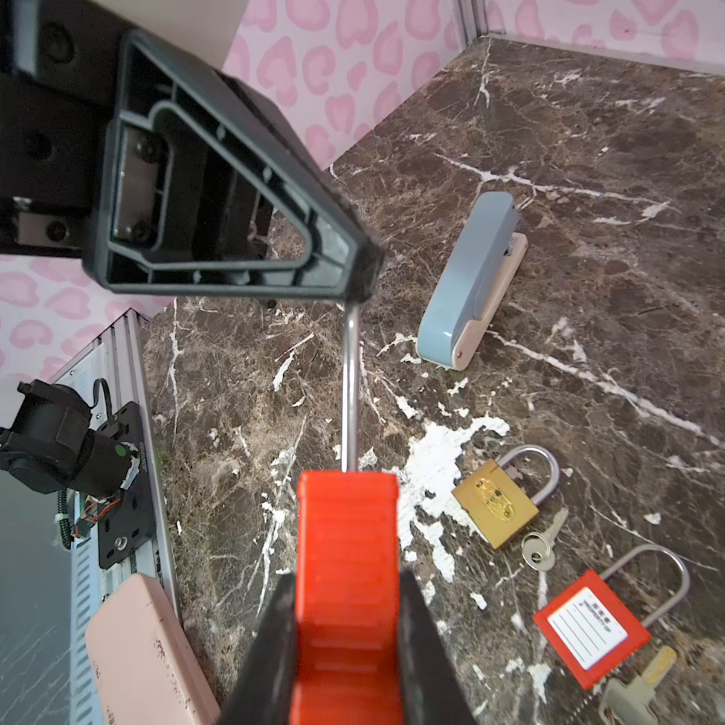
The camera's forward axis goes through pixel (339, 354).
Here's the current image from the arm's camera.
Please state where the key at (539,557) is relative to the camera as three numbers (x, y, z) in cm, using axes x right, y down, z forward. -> [13.2, 12.1, 27.1]
